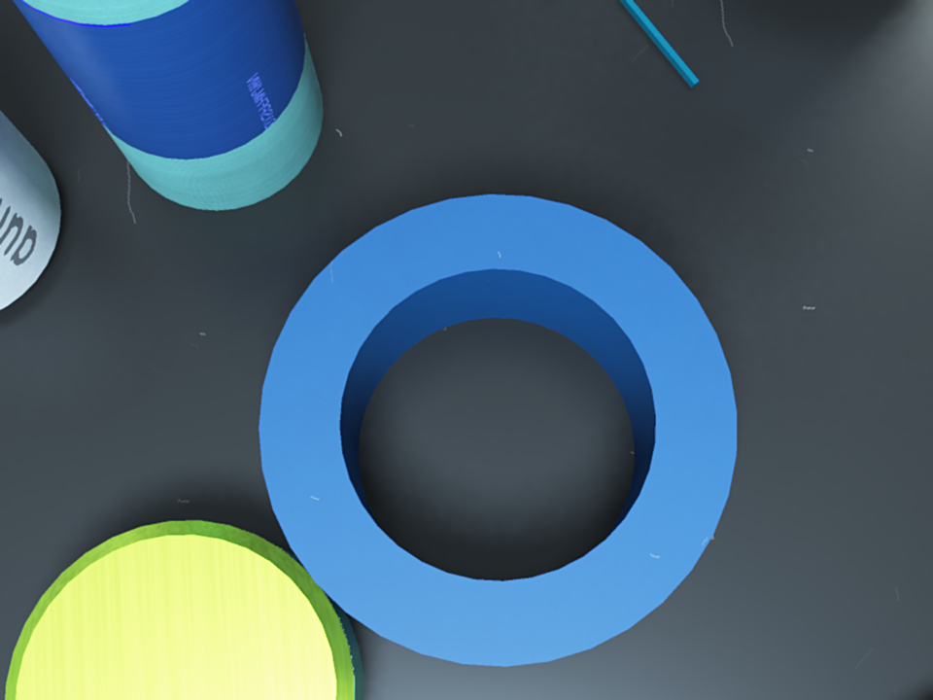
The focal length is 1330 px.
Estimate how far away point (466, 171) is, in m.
0.385
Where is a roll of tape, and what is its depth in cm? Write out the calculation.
Position in the image: (550, 290)
Opposite edges: (331, 262), (666, 598)
Span in pixels = sqrt((666 - 331)**2 + (598 - 262)**2) = 474 px
Physical span ~ 11.4 cm
Distance from the camera = focal length * physical span / span in pixels = 1330 * 11.4 / 474 = 32.0 cm
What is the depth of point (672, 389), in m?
0.321
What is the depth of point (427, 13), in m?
0.396
